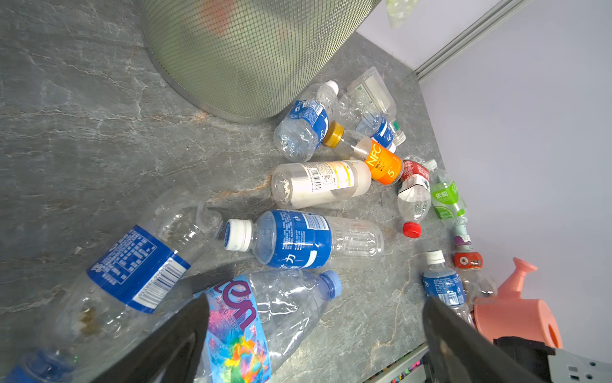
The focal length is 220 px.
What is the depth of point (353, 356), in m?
0.303
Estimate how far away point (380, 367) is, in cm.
32.2
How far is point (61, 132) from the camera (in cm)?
20.0
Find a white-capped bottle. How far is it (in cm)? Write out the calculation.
Pixel: (309, 184)
Endpoints: (320, 162), (322, 203)
Span in the image = √((322 - 320)² + (203 - 162)²) = 41 px
Real span ≈ 5.4 cm
Depth = focal length × real span / span in the image = 220 × 5.4 / 41 = 29.0 cm
